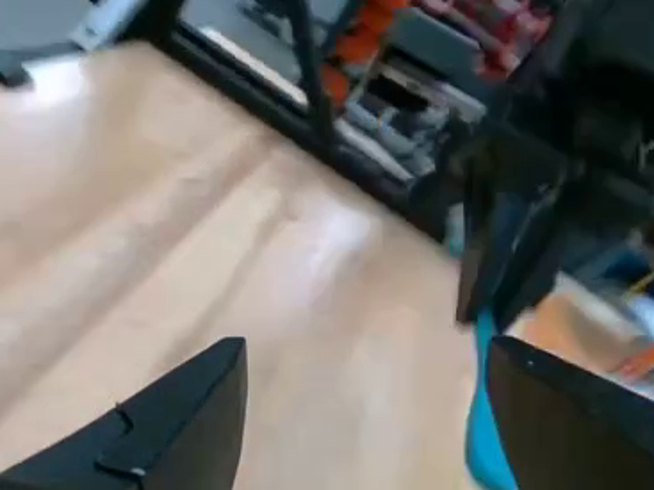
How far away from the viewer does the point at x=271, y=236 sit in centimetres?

45.7 cm.

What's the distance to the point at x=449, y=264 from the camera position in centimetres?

62.9 cm.

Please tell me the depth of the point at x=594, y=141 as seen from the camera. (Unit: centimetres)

23.2 cm.

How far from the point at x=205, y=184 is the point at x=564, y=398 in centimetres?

41.0 cm.

